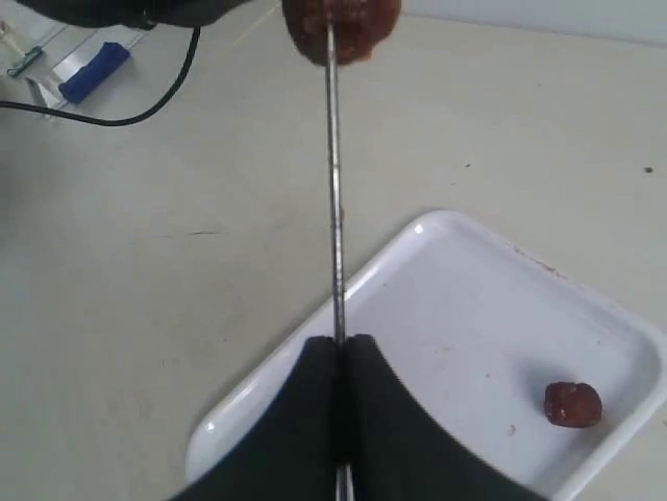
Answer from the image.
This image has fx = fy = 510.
- the spot at pixel x=625, y=18 compared to the spot at pixel x=528, y=267, nearer: spot at pixel x=528, y=267
- the spot at pixel x=547, y=407 depth estimate (cm): 25
- spatial distance the spot at pixel x=625, y=18 to the spot at pixel x=547, y=407 (cm): 30
- direct distance the spot at pixel x=123, y=439–the spot at pixel x=298, y=445 (cm): 39
- which nearer the spot at pixel x=123, y=439 vs the spot at pixel x=220, y=116: spot at pixel x=123, y=439
- closest to lens, the spot at pixel x=298, y=445 or the spot at pixel x=511, y=36: spot at pixel x=298, y=445
- the spot at pixel x=511, y=36 / the spot at pixel x=528, y=267 distance (cm): 27
